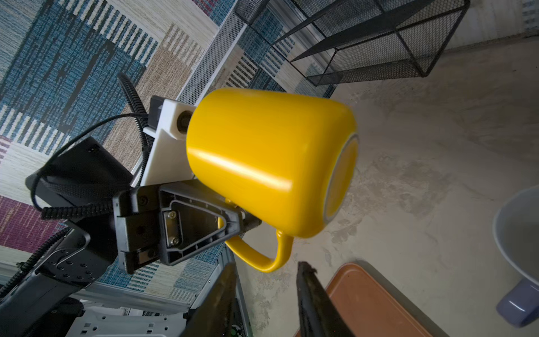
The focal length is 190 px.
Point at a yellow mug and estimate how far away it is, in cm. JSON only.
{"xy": [272, 145], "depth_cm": 9.2}
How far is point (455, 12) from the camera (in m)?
0.311
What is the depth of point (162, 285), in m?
0.708
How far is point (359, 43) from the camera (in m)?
0.500
